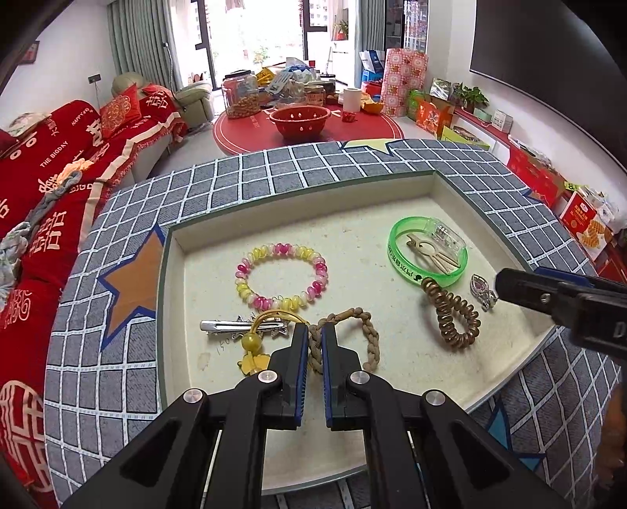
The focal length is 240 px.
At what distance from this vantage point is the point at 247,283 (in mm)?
189

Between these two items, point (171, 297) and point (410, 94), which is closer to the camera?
point (171, 297)

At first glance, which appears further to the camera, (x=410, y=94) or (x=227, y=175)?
(x=410, y=94)

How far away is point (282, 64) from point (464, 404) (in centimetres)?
163.5

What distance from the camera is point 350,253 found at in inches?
8.09

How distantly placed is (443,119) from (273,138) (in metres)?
1.805

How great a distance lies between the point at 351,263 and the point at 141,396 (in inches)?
8.07

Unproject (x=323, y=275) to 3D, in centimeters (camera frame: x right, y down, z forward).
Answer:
(0.5, 0.5, 18.6)

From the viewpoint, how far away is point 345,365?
0.086m

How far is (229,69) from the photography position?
2.995m

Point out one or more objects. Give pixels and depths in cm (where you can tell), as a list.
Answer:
- shallow white tray (443, 184): 23.5 cm
- bead bracelet (280, 276)
- yellow charm (255, 352): 14.7 cm
- silver clip (235, 325): 15.7 cm
- red sofa (59, 165)

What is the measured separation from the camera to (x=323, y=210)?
232mm

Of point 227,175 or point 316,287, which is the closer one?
point 316,287

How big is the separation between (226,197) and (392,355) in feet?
0.807

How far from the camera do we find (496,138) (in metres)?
1.245

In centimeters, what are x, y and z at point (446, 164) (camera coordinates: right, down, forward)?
(20.8, -16.6, 32.1)

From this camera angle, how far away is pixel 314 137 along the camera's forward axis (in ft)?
2.090

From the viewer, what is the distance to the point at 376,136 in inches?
25.70
